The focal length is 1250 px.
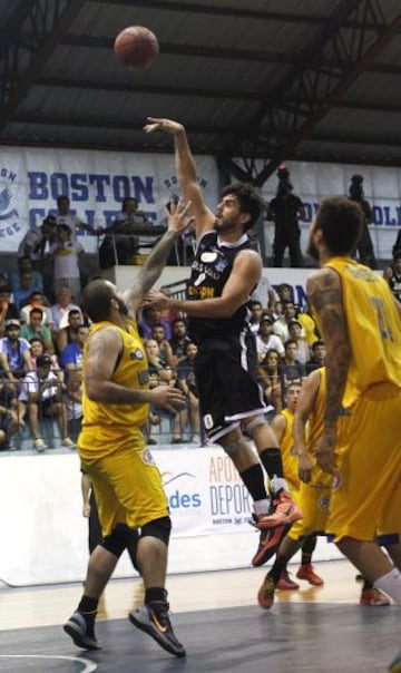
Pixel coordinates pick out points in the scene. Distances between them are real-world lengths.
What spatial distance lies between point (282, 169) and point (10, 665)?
1827cm

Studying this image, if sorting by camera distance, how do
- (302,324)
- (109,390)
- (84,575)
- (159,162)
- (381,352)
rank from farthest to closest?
(159,162) > (302,324) > (84,575) > (109,390) > (381,352)

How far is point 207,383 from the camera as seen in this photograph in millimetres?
7996

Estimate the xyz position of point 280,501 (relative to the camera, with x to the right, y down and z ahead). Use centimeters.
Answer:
(50, 104, 782)

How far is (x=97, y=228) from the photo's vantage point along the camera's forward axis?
22.7 metres

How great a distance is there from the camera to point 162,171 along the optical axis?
24.8 meters

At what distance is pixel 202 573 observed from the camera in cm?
1502

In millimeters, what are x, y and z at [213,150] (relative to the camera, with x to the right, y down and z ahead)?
(266, -3854, 25875)

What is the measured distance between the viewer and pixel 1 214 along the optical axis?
22.4 meters

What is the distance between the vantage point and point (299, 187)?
86.1 ft

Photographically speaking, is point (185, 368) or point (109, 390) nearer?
point (109, 390)

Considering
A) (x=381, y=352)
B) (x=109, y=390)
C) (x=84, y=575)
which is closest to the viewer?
(x=381, y=352)

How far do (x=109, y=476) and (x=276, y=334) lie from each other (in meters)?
12.3

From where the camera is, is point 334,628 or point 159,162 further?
point 159,162

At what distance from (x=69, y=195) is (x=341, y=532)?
61.0ft

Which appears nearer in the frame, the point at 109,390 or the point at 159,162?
the point at 109,390

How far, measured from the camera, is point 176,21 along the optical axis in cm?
2211

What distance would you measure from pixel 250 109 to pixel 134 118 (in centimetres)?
245

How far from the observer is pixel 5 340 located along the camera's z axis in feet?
53.0

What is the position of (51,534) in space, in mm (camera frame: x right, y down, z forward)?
(-1755, 2334, 14695)

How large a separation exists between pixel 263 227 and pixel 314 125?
7.60ft

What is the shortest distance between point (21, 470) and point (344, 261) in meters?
9.62

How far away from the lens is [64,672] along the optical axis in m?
6.23
